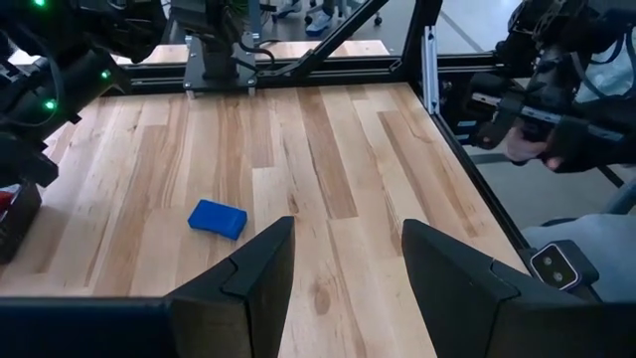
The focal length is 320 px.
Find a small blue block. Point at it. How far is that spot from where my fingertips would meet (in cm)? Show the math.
Where the fingertips would meet: pixel (349, 237), depth ~ 11.0 cm
Small blue block: pixel (217, 218), depth ~ 38.3 cm
Ahead = object depth - fingertip depth = 38.3 - 11.0 = 27.3 cm
Right of the fingertips ~ -13.2 cm
Down from the fingertips ~ 2.5 cm
Straight-line distance = sqrt(ahead**2 + right**2 + down**2) = sqrt(27.3**2 + (-13.2)**2 + 2.5**2) = 30.4 cm
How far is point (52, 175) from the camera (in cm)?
27.9
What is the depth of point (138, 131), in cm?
49.8
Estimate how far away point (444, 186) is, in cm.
46.2
